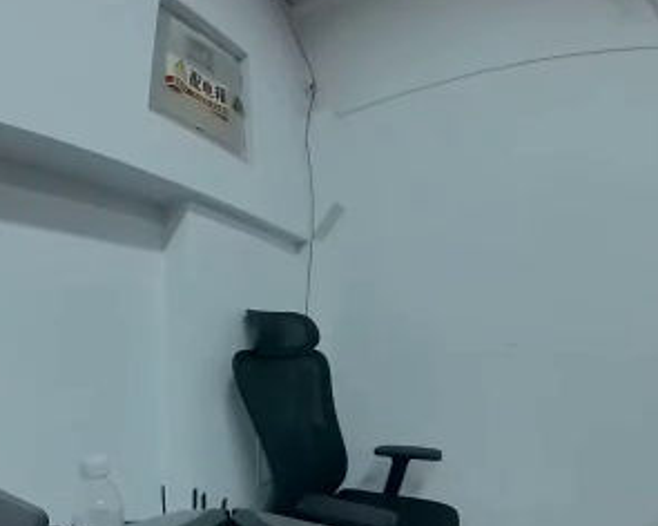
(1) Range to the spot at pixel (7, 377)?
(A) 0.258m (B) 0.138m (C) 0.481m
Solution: (C)
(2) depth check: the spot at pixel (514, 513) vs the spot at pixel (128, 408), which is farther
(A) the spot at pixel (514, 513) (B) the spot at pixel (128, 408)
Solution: (A)
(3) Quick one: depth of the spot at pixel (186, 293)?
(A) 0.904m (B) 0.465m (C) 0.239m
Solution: (A)
